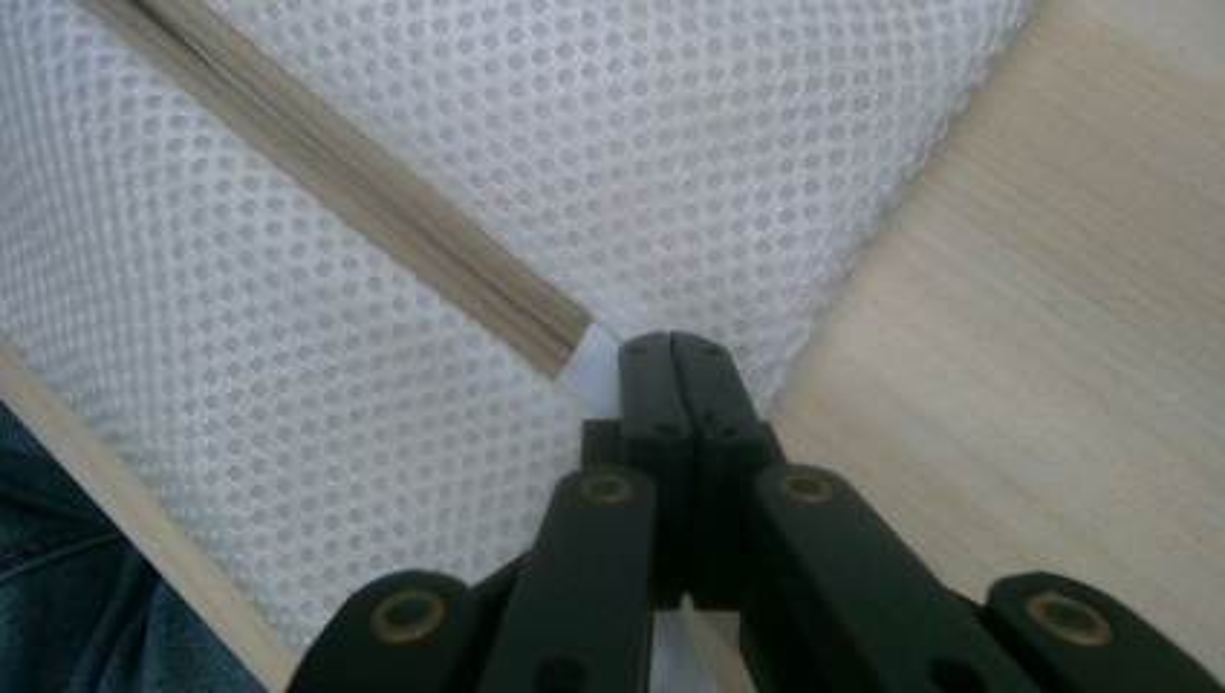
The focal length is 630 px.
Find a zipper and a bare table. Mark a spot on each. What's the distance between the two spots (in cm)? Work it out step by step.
Zipper: pixel (359, 197), depth ≈ 10.0 cm
Bare table: pixel (1041, 333), depth ≈ 10.6 cm
Offset across the image ≈ 11.5 cm
Depth offset = 10.6 − 10.0 = 0.6 cm
Straight-line distance = √(offset across the image² + depth offset²) = √(11.5² + 0.6²) = 11.5 cm
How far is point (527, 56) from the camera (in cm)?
9.8
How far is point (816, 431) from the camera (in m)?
0.108
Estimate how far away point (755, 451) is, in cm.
7.0
